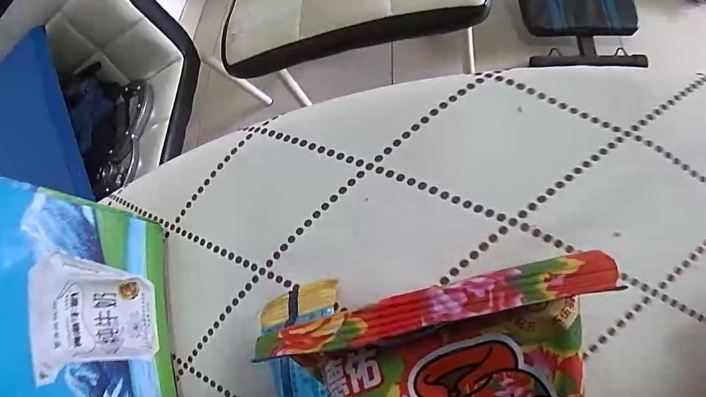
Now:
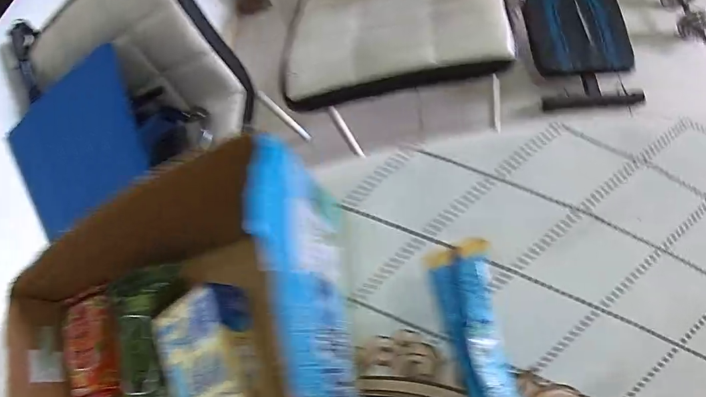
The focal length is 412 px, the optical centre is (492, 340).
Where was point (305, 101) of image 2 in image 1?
[245, 64]
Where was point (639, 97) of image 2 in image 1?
[641, 62]
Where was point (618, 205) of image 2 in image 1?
[582, 210]
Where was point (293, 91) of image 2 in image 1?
[230, 53]
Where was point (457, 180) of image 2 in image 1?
[311, 173]
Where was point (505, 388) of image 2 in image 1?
out of view
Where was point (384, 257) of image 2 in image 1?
[213, 302]
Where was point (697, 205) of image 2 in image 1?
out of view
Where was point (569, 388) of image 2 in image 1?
out of view
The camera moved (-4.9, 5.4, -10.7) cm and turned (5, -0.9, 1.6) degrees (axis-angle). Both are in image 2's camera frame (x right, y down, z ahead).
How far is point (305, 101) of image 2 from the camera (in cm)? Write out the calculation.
Same point in image 1: (245, 64)
Lens distortion: too large to triangulate
Estimated depth: about 57.6 cm
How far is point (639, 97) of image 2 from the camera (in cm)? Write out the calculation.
Same point in image 1: (641, 62)
Lens distortion: too large to triangulate
Estimated depth: about 94.1 cm
